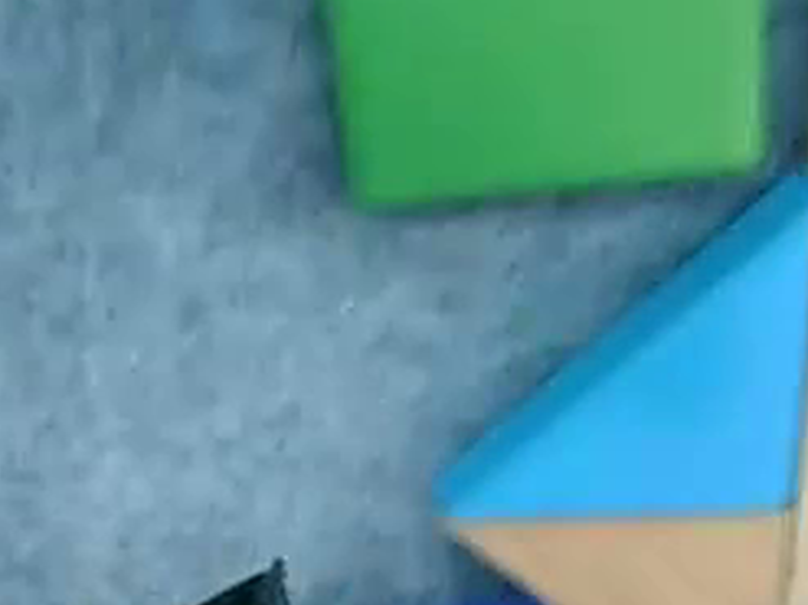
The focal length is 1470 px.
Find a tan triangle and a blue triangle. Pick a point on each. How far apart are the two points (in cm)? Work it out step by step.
Tan triangle: pixel (682, 596), depth ≈ 14.8 cm
Blue triangle: pixel (675, 416), depth ≈ 13.7 cm
Gap across the image ≈ 1.8 cm
Depth gap = 14.8 - 13.7 = 1.1 cm
Total distance = sqrt(gap across the image^2 + depth gap^2) = sqrt(1.8^2 + 1.1^2) = 2.1 cm
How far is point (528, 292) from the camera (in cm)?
13.9
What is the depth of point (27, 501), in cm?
15.0
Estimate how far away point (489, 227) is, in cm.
13.5
